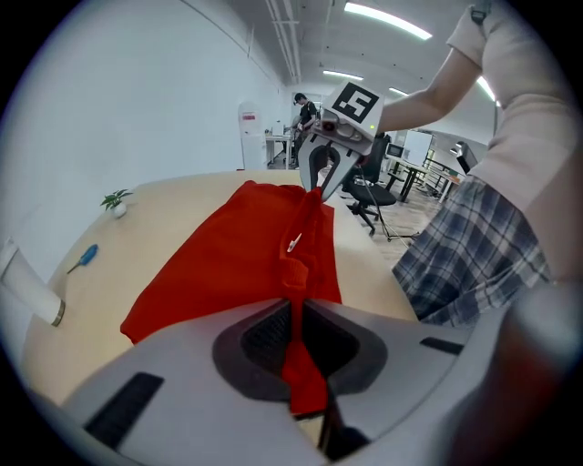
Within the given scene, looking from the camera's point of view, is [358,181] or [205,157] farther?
[358,181]

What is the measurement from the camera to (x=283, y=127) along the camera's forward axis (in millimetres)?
2623

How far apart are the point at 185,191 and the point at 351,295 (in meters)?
0.569

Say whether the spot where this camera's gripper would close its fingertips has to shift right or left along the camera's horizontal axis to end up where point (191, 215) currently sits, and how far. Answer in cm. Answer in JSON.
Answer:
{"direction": "left", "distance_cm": 26.3}

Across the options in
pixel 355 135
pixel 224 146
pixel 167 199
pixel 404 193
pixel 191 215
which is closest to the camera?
pixel 355 135

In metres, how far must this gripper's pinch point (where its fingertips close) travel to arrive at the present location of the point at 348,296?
0.097

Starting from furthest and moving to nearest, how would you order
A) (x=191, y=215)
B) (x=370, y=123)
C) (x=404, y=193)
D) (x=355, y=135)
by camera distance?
(x=404, y=193), (x=191, y=215), (x=355, y=135), (x=370, y=123)

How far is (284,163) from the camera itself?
3.520 metres

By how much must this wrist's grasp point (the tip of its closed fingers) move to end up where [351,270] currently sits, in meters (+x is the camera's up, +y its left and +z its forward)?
(-0.007, -0.083, 0.095)

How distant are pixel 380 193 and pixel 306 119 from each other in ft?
7.963

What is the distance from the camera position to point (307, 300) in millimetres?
100

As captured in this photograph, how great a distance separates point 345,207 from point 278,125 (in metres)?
3.261

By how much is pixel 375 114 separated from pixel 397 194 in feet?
10.602

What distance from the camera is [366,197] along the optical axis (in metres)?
1.180

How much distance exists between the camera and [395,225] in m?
1.686

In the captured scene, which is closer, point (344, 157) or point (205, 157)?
point (344, 157)

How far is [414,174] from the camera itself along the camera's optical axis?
2061 mm

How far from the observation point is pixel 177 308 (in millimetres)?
125

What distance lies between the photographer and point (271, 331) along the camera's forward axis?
0.250 ft

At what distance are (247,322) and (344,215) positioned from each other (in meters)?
0.315

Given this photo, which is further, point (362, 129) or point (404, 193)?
point (404, 193)

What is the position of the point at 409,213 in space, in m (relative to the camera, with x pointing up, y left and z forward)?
(0.338, -2.028, 1.993)

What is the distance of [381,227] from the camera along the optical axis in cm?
159.1

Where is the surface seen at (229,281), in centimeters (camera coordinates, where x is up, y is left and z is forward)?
(-6.1, 8.1, 15.7)

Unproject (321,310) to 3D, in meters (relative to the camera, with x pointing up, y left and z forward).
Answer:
(-0.053, -0.018, 0.085)

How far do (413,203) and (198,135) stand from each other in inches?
144.33

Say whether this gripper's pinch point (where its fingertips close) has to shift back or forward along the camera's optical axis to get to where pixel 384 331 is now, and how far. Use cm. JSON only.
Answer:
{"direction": "back", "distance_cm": 5.7}
